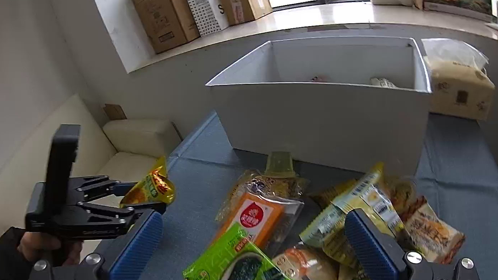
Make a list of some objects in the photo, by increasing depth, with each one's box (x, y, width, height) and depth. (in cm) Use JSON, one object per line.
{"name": "white open box", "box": [207, 36, 224, 139], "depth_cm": 19.9}
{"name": "orange snack package", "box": [214, 192, 73, 56], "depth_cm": 21.7}
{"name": "brown cardboard box", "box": [103, 103, 24, 18], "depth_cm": 111.6}

